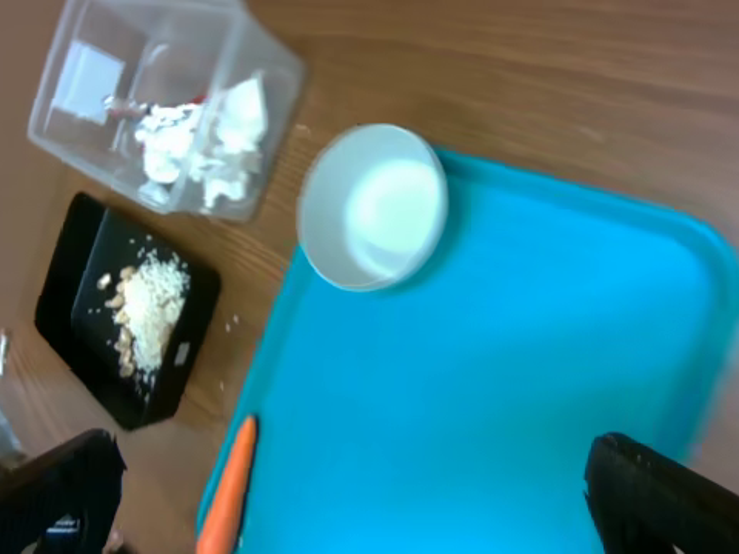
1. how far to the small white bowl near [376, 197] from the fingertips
~0.323 metres
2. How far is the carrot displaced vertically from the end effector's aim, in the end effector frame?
down: 0.297 metres
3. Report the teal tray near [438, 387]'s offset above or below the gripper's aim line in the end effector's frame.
down: 0.150 metres
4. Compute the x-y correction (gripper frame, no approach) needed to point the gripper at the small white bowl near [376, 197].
right: 0.017 metres / down: 0.039 metres
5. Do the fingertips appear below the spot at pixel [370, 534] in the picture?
no
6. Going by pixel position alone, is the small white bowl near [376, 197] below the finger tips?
no
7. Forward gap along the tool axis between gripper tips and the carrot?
~0.224 metres
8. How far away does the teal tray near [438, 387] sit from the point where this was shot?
~0.357 metres
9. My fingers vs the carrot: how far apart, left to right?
left: 0.113 metres
